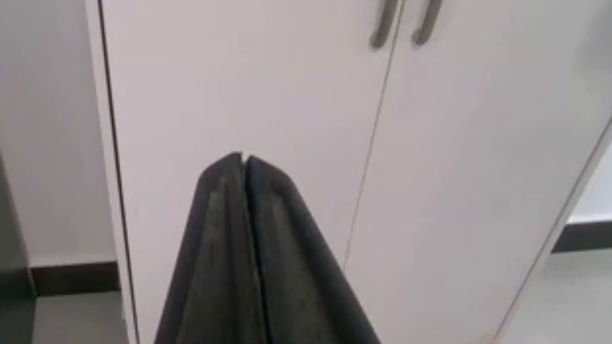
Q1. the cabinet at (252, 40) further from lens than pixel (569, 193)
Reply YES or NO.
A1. NO

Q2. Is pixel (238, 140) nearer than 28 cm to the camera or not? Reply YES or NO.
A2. NO

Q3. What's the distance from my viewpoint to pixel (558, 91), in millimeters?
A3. Estimated at 685 mm.

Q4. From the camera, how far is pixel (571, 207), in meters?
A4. 0.79 m from the camera.

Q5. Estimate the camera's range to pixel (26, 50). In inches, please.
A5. Close to 31 in.

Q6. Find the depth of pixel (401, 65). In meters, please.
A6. Somewhere near 0.62 m.

